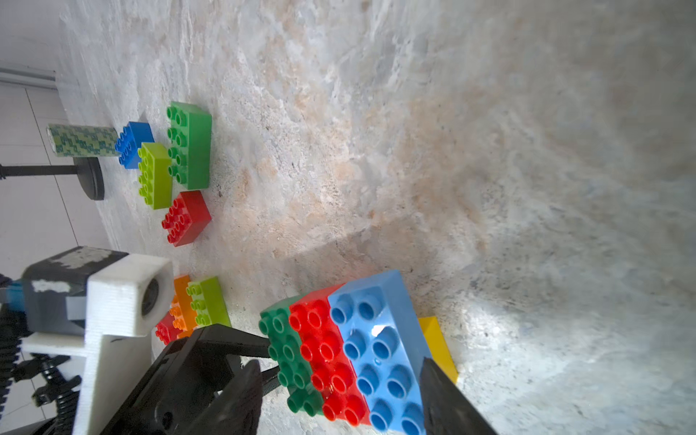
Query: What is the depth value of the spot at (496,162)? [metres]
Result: 0.099 metres or so.
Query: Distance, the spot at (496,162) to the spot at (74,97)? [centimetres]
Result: Around 73.8 centimetres.
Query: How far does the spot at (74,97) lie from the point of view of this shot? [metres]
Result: Its depth is about 0.484 metres.
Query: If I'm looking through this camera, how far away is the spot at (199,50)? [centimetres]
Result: Somewhere near 20.8 centimetres.
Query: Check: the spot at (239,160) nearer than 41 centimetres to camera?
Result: yes
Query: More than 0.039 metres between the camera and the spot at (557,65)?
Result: yes
